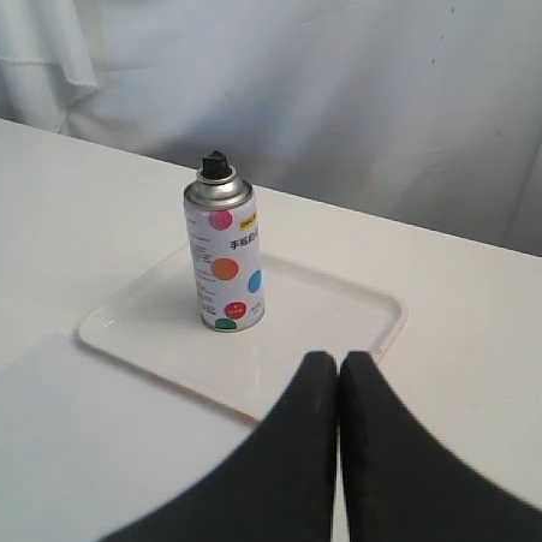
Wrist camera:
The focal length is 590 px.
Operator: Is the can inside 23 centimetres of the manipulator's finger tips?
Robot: no
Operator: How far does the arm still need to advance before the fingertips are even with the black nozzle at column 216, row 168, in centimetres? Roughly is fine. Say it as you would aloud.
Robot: thirty-six centimetres
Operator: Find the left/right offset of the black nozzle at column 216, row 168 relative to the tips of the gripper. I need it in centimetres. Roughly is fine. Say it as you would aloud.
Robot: left nine centimetres
